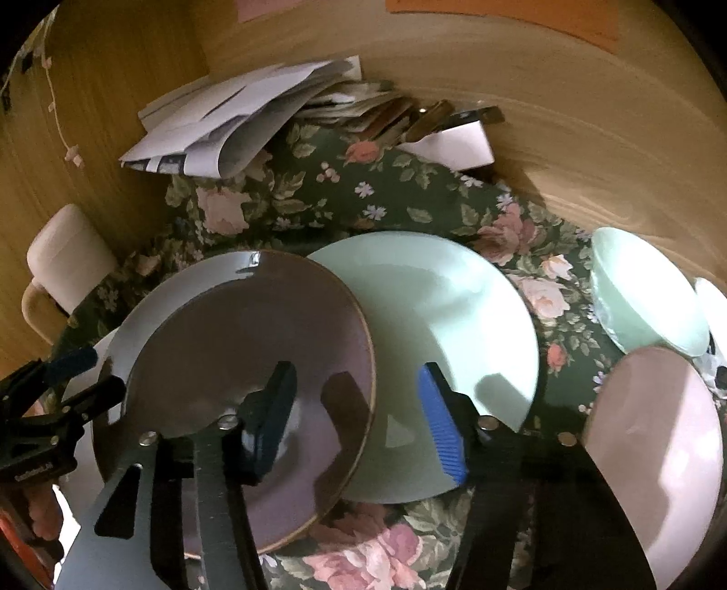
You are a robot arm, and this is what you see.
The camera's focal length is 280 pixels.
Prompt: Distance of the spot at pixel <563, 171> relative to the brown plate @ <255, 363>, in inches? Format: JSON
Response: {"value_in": 11.9}

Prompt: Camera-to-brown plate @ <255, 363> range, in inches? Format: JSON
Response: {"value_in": 6.3}

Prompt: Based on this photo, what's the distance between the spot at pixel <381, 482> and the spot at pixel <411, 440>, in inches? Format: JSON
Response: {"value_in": 1.1}

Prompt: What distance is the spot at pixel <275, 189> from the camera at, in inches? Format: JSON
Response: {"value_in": 7.2}

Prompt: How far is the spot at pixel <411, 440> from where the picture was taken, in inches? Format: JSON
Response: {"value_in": 5.4}

